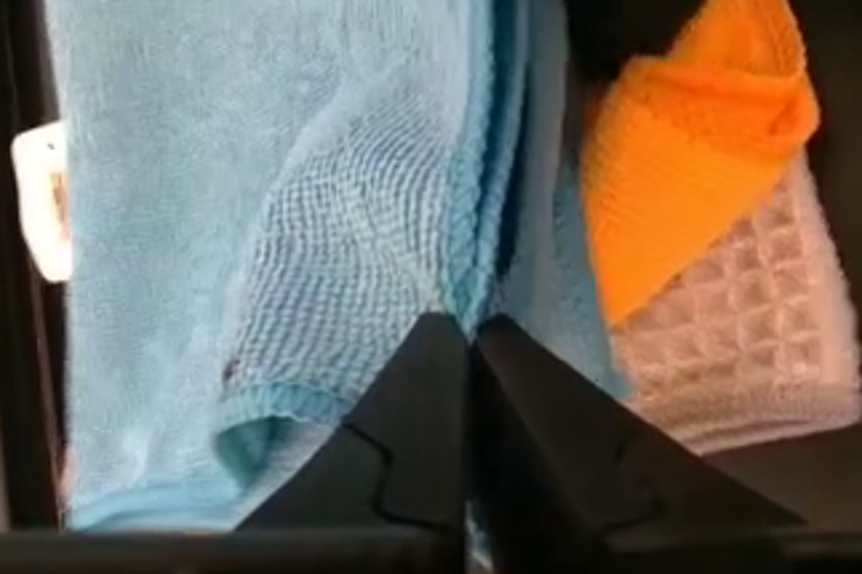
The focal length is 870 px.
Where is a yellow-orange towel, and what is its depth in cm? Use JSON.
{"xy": [705, 118], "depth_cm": 15.7}
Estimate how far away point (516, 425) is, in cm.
7.7
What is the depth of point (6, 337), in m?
0.278
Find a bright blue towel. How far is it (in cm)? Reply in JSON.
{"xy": [302, 1], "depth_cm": 19.9}
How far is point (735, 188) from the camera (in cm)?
15.7
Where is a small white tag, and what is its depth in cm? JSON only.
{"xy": [41, 145], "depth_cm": 26.8}
